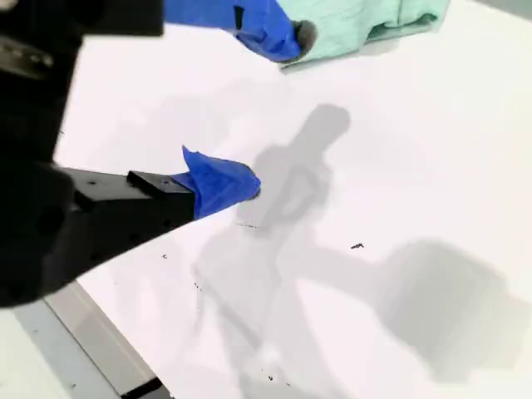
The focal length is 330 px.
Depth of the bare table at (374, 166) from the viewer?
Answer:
12.1cm
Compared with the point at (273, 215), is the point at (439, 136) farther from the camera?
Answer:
no
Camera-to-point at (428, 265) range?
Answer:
11.6cm
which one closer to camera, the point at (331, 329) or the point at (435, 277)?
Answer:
the point at (435, 277)
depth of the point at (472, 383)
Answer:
11.2cm
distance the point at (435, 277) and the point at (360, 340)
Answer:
3.9cm
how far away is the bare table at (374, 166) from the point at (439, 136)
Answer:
2.3cm
